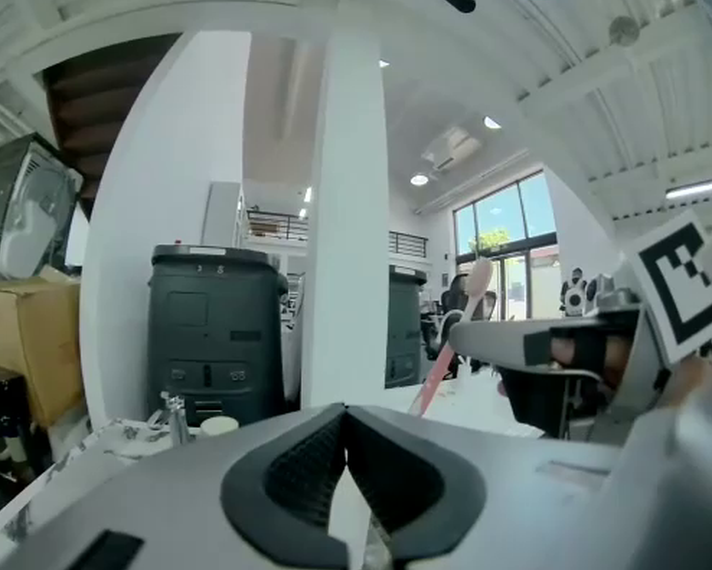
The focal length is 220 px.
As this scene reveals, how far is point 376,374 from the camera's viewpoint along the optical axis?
1.894 ft

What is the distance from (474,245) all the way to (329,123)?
6.54 metres

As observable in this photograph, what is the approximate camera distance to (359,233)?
59.1 centimetres

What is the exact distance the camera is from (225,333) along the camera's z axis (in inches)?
27.85

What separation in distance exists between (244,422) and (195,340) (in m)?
0.37

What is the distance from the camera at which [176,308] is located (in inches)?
25.25

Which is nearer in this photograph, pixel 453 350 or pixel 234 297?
pixel 453 350

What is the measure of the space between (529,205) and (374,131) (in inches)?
232.27

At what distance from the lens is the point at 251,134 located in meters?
4.36

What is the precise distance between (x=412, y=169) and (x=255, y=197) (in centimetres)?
469.7

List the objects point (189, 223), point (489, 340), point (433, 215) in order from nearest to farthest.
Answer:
1. point (489, 340)
2. point (189, 223)
3. point (433, 215)

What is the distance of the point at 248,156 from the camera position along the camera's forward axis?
4.91 meters

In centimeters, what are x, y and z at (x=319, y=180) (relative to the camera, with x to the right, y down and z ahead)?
(-10.1, -29.8, 58.2)

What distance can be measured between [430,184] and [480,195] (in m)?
1.57

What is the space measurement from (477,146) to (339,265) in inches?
258.44

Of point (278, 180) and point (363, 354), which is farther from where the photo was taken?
point (278, 180)

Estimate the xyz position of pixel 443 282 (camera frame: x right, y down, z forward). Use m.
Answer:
(2.708, -0.081, 6.584)

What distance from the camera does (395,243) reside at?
670.8 cm

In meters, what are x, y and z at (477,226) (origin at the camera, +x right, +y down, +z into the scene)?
(3.576, -1.728, 5.945)

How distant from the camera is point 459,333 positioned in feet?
0.50

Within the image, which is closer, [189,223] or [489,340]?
[489,340]

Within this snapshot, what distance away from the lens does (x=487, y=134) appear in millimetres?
4544

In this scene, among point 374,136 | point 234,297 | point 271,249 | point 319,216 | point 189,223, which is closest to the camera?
point 319,216
